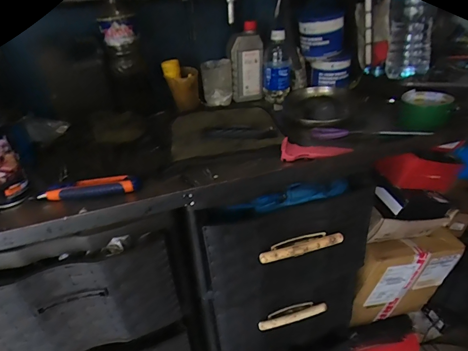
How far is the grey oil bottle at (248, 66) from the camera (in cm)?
80.3
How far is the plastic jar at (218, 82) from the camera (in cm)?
80.0
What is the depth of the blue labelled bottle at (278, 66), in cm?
79.8
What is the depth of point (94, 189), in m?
0.51
